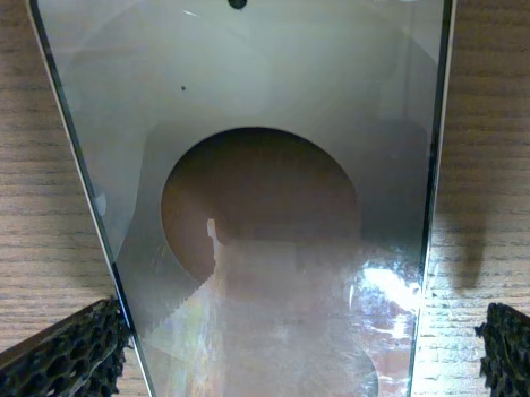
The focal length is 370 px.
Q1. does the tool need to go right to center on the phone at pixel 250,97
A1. no

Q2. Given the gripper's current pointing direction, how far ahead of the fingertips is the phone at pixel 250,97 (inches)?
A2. 0.4 inches

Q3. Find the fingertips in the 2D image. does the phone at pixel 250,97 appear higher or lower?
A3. higher

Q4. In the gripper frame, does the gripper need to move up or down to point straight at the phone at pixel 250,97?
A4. up

